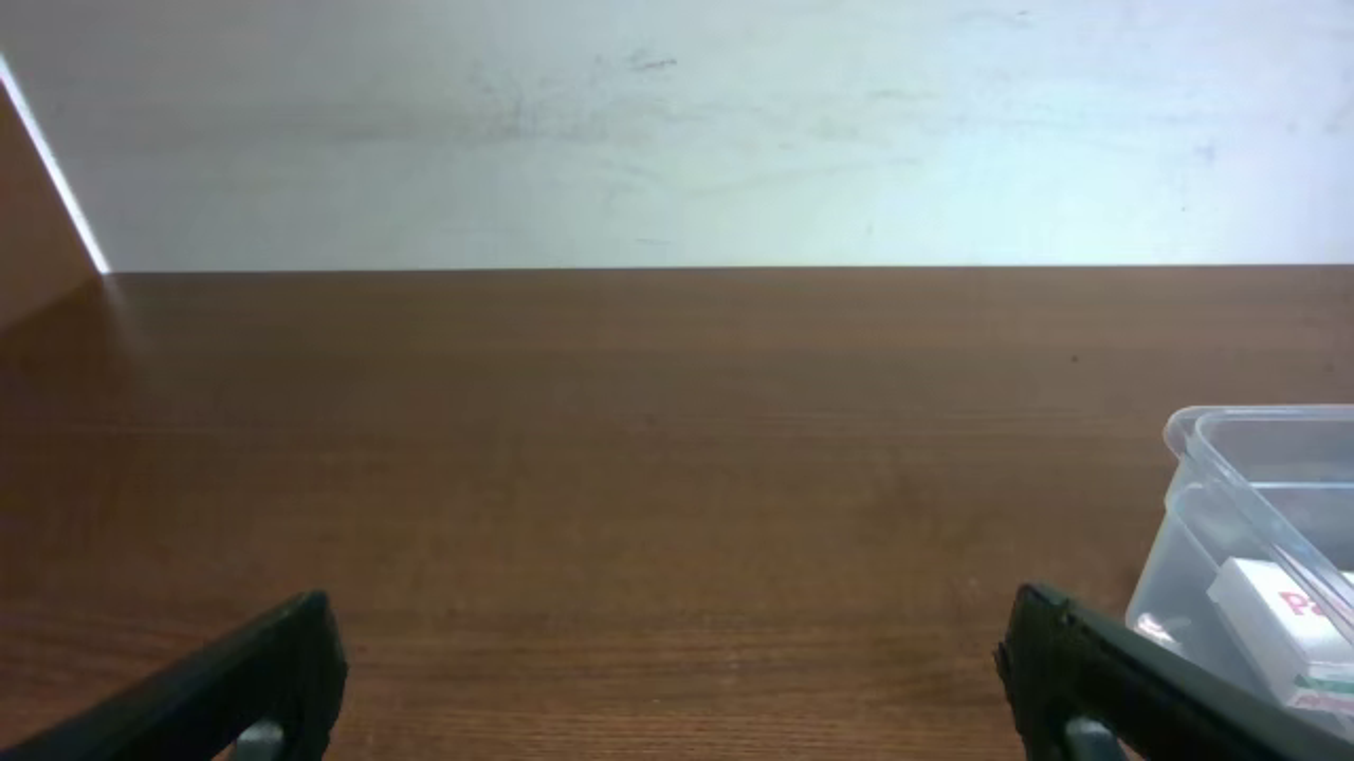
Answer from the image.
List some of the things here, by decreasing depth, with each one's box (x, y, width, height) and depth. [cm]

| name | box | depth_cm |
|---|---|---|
| clear plastic container | [1126, 406, 228, 298] | 27.7 |
| white box | [1208, 558, 146, 156] | 19.6 |

